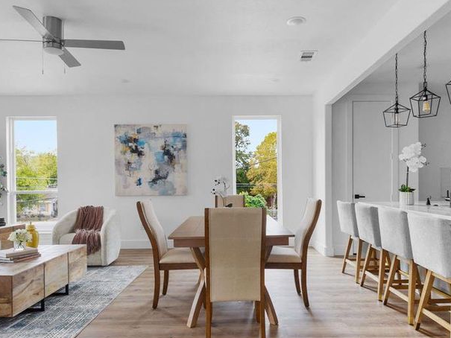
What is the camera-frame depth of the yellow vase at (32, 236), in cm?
337.7
